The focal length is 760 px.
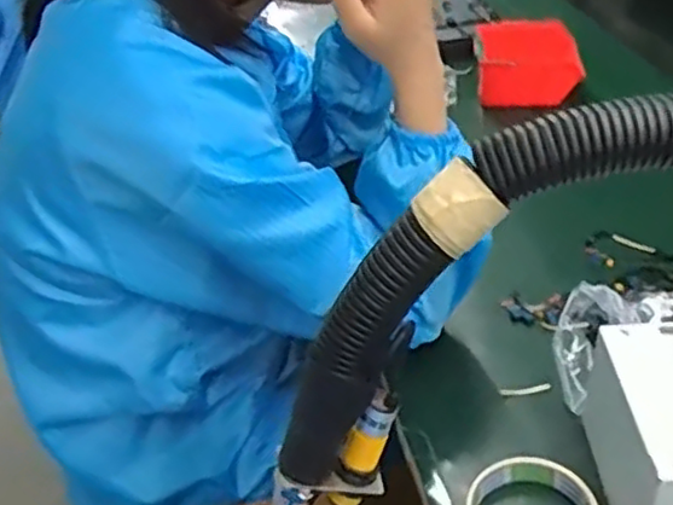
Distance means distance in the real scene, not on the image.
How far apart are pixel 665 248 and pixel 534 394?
22.7 cm

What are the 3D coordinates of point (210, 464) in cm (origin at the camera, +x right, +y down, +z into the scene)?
(-12.0, 20.1, 72.2)

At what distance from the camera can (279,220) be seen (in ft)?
1.807

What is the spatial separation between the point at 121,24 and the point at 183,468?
0.409 m

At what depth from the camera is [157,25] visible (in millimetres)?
517

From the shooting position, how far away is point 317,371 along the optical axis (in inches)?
13.30

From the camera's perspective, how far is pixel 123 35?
0.527 meters

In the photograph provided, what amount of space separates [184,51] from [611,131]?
1.074 feet

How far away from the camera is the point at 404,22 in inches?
19.81

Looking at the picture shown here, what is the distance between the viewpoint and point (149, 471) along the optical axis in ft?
2.327

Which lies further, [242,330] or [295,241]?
[242,330]

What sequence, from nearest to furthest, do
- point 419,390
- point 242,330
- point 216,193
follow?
point 216,193 → point 419,390 → point 242,330

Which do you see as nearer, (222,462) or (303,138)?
(222,462)

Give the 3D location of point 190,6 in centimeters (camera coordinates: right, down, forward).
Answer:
(-10.6, -17.8, 54.4)

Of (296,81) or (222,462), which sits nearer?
(222,462)

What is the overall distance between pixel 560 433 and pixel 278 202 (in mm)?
279

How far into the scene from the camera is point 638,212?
73.1 cm

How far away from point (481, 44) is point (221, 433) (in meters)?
0.591

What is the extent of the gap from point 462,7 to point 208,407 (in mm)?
770

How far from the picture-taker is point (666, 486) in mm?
425

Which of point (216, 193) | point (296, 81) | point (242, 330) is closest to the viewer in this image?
point (216, 193)

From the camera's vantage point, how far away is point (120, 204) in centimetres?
55.2

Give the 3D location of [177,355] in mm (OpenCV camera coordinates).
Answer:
(-138, 89, 653)
